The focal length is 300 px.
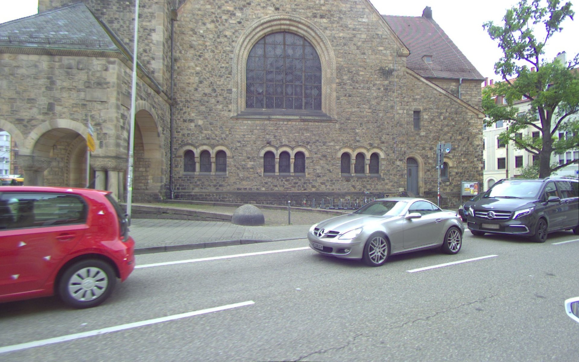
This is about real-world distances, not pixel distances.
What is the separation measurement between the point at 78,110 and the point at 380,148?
17.2m

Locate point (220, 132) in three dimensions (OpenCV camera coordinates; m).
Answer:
(-4.72, -3.20, 19.72)

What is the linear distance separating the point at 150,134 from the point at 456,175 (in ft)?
70.1

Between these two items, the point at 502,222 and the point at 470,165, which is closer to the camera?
the point at 502,222

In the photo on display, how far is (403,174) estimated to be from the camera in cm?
2091

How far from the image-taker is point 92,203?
3.82 metres

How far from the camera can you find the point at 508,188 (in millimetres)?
10556

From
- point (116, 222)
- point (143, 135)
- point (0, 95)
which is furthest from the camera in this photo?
point (143, 135)

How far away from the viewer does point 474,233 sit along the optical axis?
9446 millimetres

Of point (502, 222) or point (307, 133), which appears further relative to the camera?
point (307, 133)

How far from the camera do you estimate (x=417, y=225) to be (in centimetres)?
647

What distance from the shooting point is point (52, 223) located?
3510mm

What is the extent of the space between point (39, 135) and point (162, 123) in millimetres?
6706

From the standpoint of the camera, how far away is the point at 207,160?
20043 mm

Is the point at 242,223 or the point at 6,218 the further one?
the point at 242,223

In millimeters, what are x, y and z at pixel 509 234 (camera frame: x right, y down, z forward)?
(6775, 1524, 9222)

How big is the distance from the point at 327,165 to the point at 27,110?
15653mm

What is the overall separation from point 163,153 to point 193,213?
25.7ft

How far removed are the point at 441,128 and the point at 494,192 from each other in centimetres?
1451

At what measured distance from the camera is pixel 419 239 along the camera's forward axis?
21.5ft

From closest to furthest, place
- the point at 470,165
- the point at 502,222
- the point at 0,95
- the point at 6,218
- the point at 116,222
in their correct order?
the point at 6,218
the point at 116,222
the point at 502,222
the point at 0,95
the point at 470,165

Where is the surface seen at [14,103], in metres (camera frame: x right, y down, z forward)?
(-11.12, -3.08, 11.90)

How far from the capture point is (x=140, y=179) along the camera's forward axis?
57.5 feet
